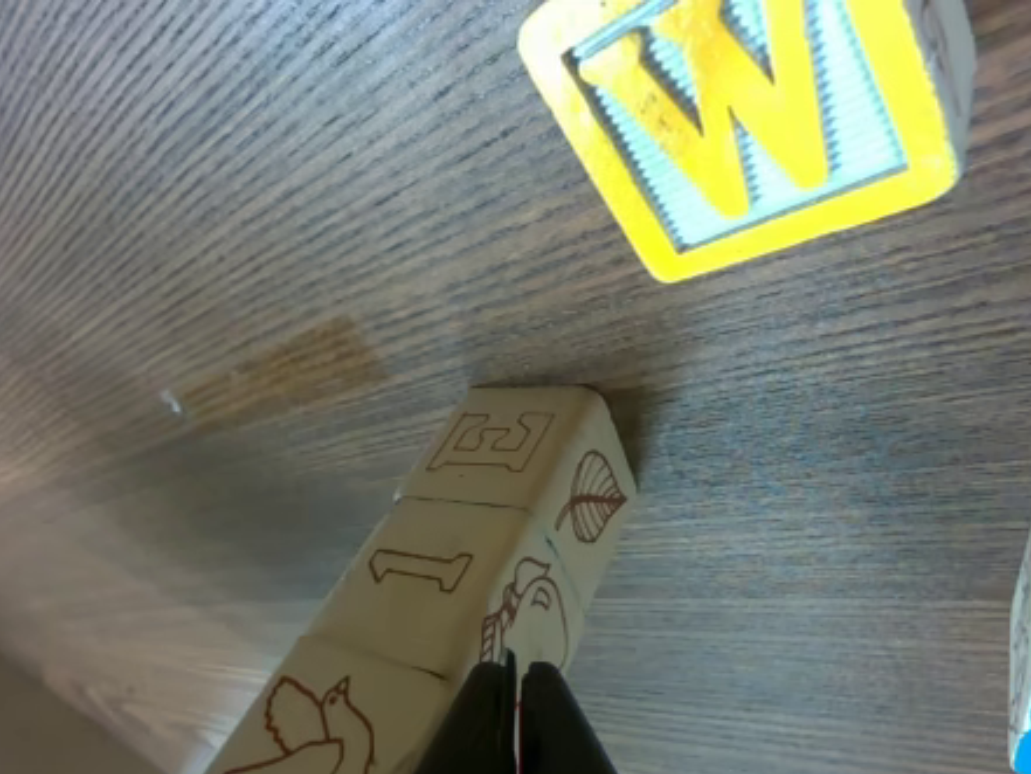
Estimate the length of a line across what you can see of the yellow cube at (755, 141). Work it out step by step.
Real size ≈ 3.4 cm
Opposite edges: (569, 141), (964, 141)
Size in the image = 964 − 569 = 395 px
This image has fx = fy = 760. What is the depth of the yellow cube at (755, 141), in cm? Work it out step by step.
Distance from the camera = focal length × real size / size in the image = 760 × 3.4 / 395 = 6.5 cm
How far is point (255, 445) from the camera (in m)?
0.212
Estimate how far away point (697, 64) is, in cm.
6.4
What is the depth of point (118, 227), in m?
0.170
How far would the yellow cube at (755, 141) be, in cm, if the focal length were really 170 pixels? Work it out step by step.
Distance from the camera = focal length × real size / size in the image = 170 × 3.4 / 395 = 1.5 cm
